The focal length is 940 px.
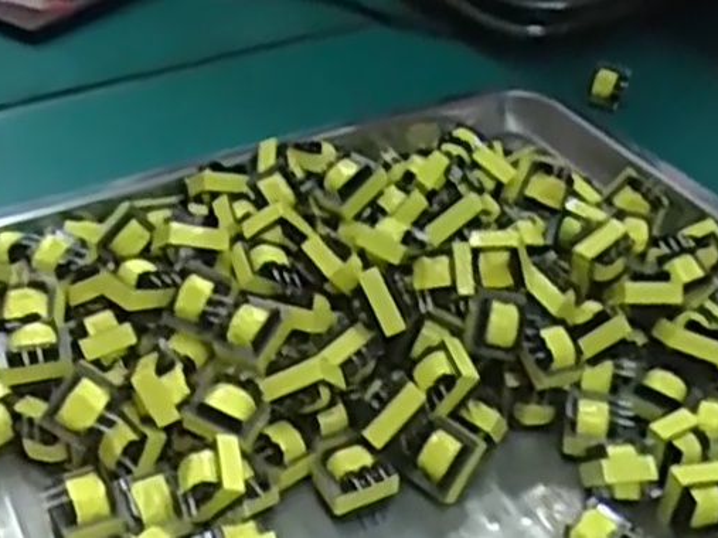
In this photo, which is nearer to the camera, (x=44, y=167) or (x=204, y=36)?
(x=44, y=167)

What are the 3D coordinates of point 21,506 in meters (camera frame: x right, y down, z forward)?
(-0.112, 0.079, 0.312)

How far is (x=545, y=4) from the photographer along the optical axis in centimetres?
57.8

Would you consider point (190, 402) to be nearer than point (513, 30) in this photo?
Yes

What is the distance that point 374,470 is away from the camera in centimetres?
31.6

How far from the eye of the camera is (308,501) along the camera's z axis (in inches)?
12.87

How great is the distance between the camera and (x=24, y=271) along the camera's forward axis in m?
0.352

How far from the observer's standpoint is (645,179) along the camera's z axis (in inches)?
16.77

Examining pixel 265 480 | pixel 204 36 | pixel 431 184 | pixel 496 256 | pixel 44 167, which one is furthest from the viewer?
pixel 204 36

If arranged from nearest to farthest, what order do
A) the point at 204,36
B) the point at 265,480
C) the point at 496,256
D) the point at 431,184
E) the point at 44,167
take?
the point at 265,480, the point at 496,256, the point at 431,184, the point at 44,167, the point at 204,36

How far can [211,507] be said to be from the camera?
28.8 cm

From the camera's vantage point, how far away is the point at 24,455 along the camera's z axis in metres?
0.328

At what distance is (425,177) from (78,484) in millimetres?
194

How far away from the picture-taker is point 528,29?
60.3 centimetres

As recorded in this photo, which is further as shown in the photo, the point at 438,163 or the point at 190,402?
the point at 438,163

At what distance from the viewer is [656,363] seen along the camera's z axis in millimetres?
371

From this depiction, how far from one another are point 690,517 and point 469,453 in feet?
0.247

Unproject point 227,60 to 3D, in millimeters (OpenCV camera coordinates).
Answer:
(-83, -132, 592)

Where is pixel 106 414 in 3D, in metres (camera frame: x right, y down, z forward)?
(-0.084, 0.048, 0.313)

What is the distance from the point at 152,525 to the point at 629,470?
0.521ft

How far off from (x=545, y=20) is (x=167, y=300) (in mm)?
367

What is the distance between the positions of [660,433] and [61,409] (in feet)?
0.674

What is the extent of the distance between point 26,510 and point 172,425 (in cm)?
5.5
